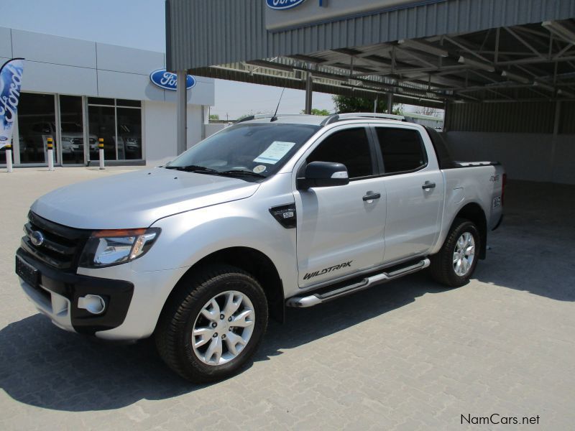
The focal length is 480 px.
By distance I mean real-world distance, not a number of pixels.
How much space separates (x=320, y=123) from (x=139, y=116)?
833 inches

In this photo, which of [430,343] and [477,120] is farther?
[477,120]

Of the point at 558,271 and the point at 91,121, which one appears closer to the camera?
the point at 558,271

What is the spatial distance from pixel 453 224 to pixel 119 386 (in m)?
3.82

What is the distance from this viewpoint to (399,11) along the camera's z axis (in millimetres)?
8156

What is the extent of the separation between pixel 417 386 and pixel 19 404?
2644 millimetres

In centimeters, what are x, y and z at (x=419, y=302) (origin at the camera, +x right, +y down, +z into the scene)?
(139, 92, 507)

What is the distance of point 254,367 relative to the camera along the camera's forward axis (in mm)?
3625

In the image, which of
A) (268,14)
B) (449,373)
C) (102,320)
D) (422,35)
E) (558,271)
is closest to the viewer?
(102,320)

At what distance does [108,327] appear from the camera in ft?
9.74

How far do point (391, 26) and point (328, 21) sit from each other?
156 centimetres

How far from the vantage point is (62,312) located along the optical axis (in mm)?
3074

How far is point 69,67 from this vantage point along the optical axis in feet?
67.1

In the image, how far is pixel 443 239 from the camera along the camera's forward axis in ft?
17.2

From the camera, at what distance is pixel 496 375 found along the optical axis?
356 centimetres

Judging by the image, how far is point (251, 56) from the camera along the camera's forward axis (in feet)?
36.7

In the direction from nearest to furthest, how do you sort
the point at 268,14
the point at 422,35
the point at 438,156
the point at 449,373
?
the point at 449,373
the point at 438,156
the point at 422,35
the point at 268,14

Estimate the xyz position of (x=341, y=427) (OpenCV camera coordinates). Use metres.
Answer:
(0.33, 1.28, 2.90)

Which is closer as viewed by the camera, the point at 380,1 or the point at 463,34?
the point at 380,1

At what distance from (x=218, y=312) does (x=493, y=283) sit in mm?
3861

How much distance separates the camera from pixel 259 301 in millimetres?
3506

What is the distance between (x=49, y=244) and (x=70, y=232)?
26 centimetres

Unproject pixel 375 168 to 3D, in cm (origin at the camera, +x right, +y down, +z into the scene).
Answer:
(82, -44, 447)
